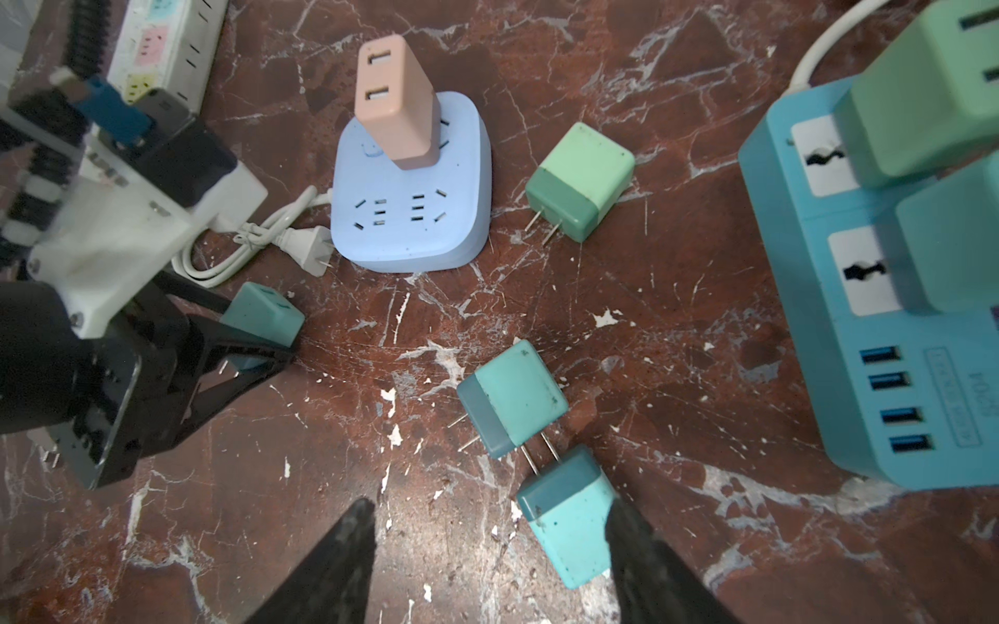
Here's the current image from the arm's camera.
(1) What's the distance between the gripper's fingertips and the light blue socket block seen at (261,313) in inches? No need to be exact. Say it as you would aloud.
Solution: eight inches
